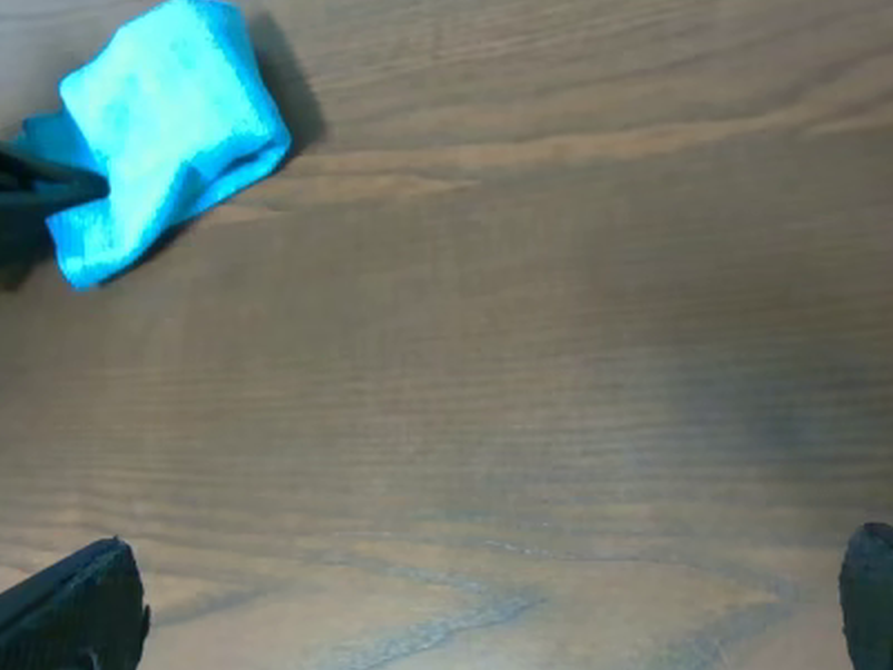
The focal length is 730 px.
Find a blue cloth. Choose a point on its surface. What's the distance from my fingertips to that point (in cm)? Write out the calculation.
Where the fingertips would meet: at (472, 589), depth ≈ 9.5 cm
Blue cloth: at (165, 123), depth ≈ 36.6 cm
Forward = object depth - fingertip depth = 36.6 - 9.5 = 27.1 cm
Right of the fingertips ≈ -15.7 cm
Down from the fingertips ≈ -13.7 cm
Straight-line distance = √(forward² + right² + down²) = √(27.1² + (-15.7)² + (-13.7)²) = 34.2 cm
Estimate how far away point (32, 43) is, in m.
0.513
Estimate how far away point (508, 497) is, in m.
0.274
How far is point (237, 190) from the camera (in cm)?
38.6
